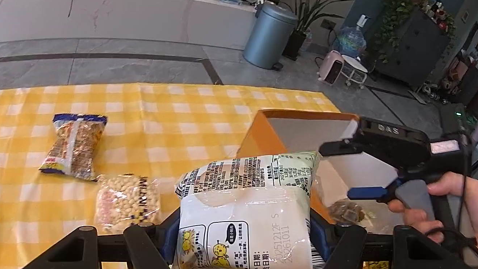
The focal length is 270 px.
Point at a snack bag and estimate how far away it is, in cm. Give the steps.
Pixel: (245, 211)
Edge pixels: (180, 223), (309, 218)
Size in the image = √((309 − 180)² + (223 − 218)²) = 129 px
Real size ≈ 5.9 cm
Distance from the camera = focal length × real size / size in the image = 270 × 5.9 / 129 = 12.3 cm
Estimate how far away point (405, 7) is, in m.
2.02
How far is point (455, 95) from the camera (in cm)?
381.3
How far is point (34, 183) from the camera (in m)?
0.26
